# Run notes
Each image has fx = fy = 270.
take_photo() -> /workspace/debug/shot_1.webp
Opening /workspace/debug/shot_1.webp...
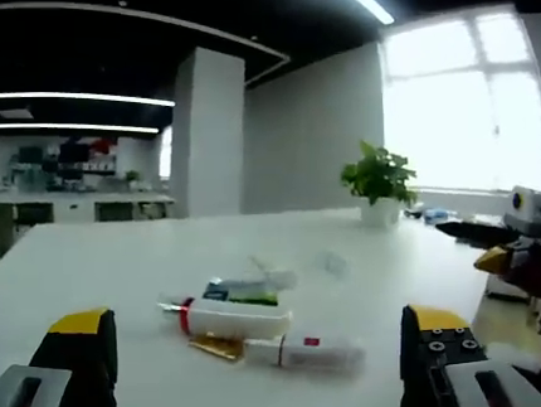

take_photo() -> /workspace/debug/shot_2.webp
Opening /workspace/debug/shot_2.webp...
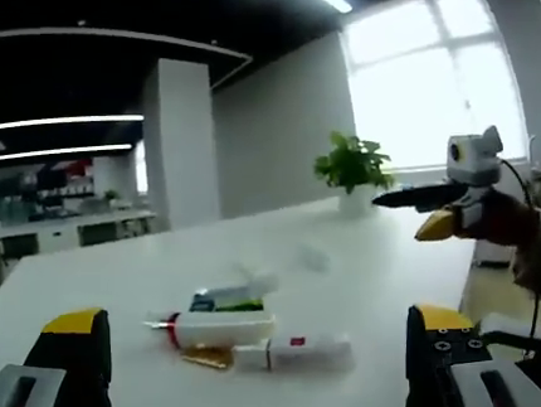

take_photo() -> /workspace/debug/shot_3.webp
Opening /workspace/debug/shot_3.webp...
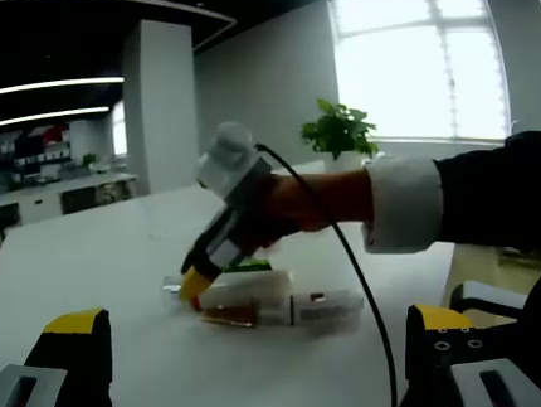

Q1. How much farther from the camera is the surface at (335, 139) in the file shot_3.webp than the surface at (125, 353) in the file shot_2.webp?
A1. 851 mm

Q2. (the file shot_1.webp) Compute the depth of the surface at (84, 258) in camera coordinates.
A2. around 506 mm

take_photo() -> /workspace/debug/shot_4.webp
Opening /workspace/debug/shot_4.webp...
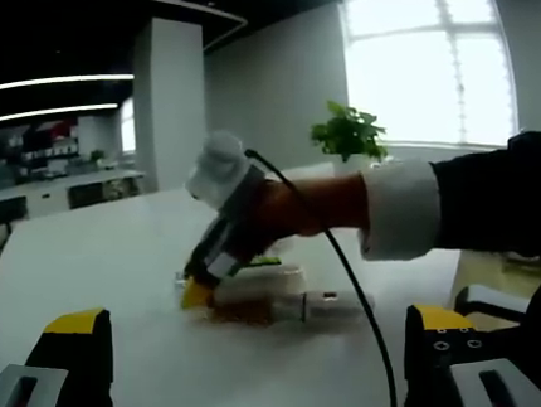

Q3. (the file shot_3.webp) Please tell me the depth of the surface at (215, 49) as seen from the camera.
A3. around 3478 mm

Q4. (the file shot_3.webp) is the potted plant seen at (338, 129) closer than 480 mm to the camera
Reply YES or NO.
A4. NO

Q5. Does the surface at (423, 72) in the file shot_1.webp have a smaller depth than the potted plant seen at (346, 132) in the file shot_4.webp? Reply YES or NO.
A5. NO

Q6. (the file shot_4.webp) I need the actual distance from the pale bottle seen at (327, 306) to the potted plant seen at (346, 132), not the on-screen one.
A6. around 991 mm

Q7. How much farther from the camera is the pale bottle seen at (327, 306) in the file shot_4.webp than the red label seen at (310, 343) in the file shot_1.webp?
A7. 43 mm

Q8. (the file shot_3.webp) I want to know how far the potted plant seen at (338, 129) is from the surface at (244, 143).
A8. around 958 mm

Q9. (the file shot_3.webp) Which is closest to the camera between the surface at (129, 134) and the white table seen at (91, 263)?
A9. the white table seen at (91, 263)

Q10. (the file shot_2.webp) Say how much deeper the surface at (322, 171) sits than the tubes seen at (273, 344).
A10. around 997 mm

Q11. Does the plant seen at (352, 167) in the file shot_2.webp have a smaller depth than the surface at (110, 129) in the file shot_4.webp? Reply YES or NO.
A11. YES

